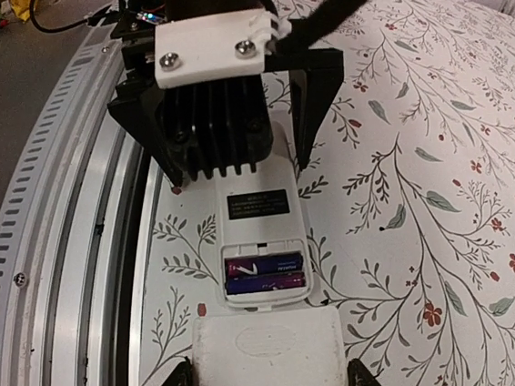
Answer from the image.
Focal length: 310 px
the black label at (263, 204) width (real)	1.6 cm
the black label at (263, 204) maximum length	3.6 cm
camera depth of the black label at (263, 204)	19.1 cm
